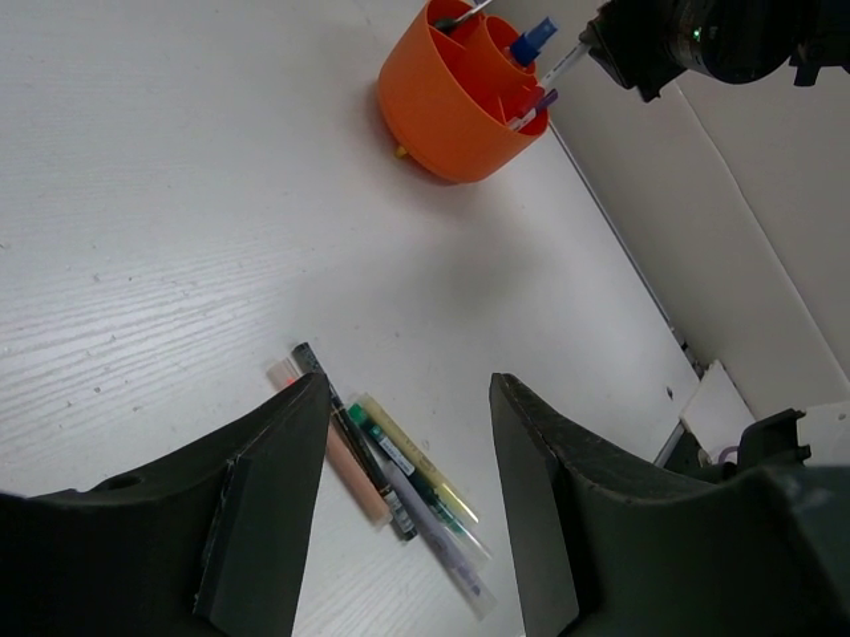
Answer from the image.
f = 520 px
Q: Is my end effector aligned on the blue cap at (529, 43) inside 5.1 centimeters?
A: No.
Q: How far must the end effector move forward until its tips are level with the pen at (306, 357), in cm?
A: 11.0
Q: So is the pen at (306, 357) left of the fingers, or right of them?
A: left
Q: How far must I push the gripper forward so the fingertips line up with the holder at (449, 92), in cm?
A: 32.0
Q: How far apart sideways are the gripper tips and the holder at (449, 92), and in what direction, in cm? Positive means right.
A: +2.4
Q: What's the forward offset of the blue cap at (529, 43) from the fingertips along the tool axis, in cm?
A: 37.0
